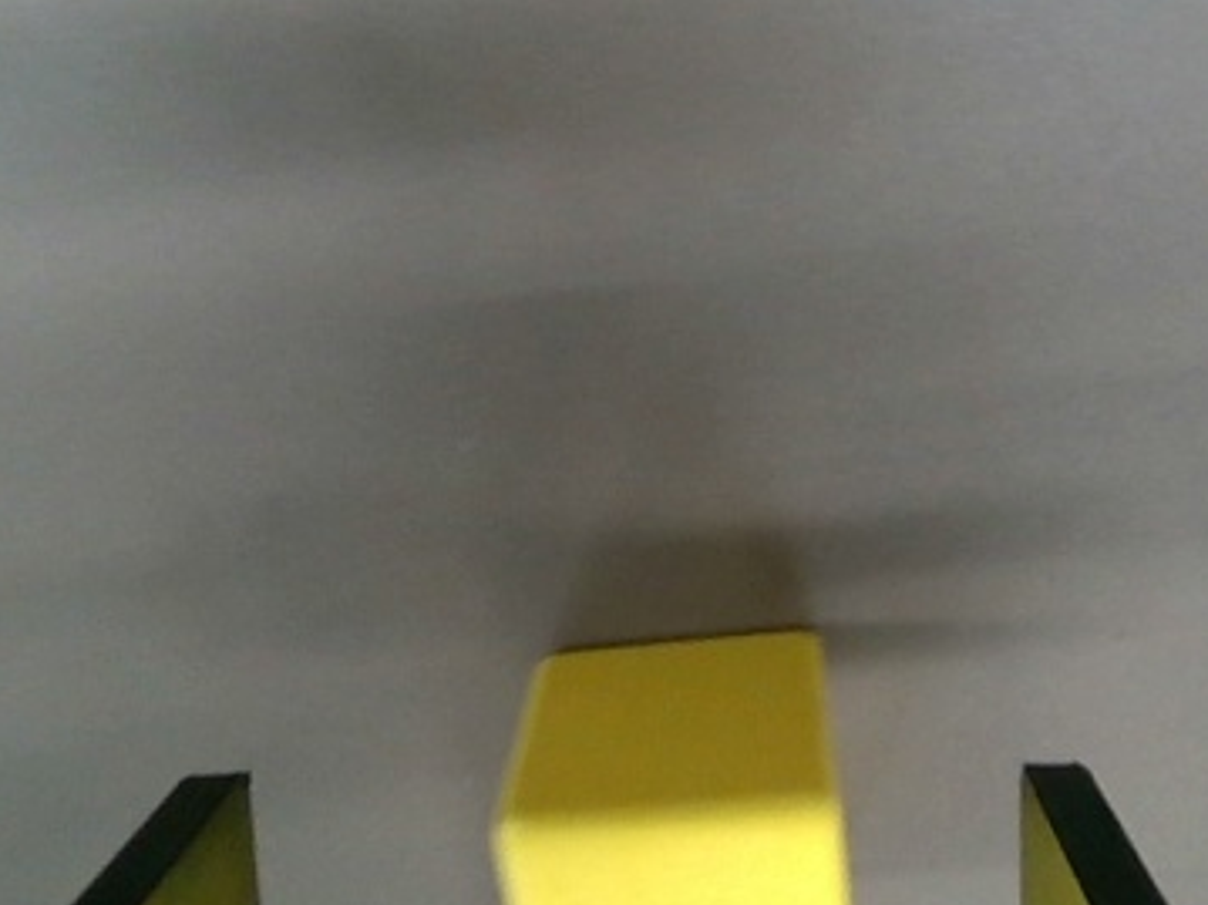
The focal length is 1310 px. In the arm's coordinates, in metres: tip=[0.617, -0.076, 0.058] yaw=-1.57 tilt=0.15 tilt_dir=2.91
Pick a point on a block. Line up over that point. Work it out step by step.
Block: pixel (678, 899)
Where the gripper would land: (669, 576)
Offset right in the image ≈ 0.003 m
Offset up in the image ≈ -0.026 m
Image right, in the arm's axes = (cos(yaw), sin(yaw)) = (cos(-1.57), sin(-1.57)) = (0.001, -1.000)
Image up, in the arm's axes = (-sin(yaw), cos(yaw)) = (1.000, 0.001)
Move = offset right × image right + offset up × image up = 0.003 × (0.001, -1.000) + (-0.026) × (1.000, 0.001) = (-0.026, -0.003) m
New position = tip + move = (0.617, -0.076) + (-0.026, -0.003) = (0.591, -0.079) m
Distance to move = √((-0.026)² + (-0.003)²) = 0.026 m
Lined up before the move (within 0.02 m)? 0.026 ≥ 0.02, so no
